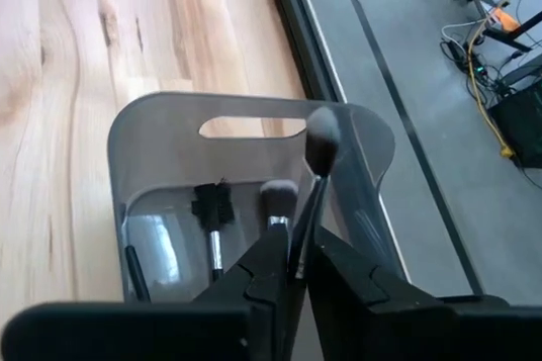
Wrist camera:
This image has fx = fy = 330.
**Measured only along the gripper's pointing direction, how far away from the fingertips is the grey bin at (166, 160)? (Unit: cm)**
7.1cm.

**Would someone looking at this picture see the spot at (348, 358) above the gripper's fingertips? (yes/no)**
No.

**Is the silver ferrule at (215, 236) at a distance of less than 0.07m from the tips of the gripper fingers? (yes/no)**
No

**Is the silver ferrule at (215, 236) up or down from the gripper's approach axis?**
You'd move down.

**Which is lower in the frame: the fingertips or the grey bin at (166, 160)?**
The fingertips are lower in the frame.

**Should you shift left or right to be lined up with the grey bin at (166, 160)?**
From what I can see, left.

